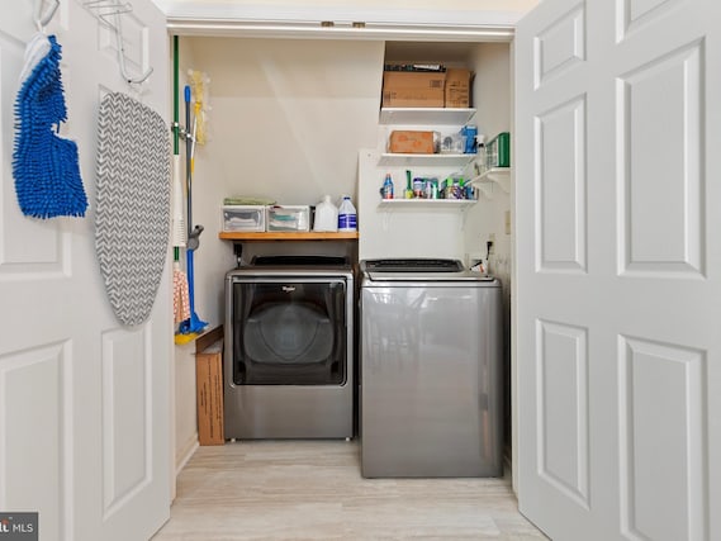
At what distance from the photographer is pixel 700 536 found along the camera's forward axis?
102cm

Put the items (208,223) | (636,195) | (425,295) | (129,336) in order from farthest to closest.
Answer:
(208,223) → (425,295) → (129,336) → (636,195)

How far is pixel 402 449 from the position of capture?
6.33ft

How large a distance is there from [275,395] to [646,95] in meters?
2.10

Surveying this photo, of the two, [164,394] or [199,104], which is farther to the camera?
[199,104]

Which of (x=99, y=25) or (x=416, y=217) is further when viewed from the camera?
(x=416, y=217)

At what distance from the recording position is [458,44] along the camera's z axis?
247 cm

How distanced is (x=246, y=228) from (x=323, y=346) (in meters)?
0.92

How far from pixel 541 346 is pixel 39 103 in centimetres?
168

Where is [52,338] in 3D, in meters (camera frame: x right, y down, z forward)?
(-0.80, 0.18, 1.06)

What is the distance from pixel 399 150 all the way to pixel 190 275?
54.7 inches

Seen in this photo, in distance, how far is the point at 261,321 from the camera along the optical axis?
2.33 meters

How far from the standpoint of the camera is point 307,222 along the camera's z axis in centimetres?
267

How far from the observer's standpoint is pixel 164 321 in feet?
5.08

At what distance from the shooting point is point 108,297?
126 centimetres

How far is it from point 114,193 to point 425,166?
6.07 ft

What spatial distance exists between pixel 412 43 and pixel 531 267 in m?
1.63

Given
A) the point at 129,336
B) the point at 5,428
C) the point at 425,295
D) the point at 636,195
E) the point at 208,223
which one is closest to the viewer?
the point at 5,428

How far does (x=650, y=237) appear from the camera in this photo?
112 cm

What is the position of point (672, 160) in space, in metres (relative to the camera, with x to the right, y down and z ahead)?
(0.80, -0.28, 1.06)

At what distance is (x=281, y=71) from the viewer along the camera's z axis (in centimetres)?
226

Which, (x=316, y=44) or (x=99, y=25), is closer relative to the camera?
(x=99, y=25)

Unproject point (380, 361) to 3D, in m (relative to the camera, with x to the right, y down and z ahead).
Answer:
(0.09, 0.43, 1.93)
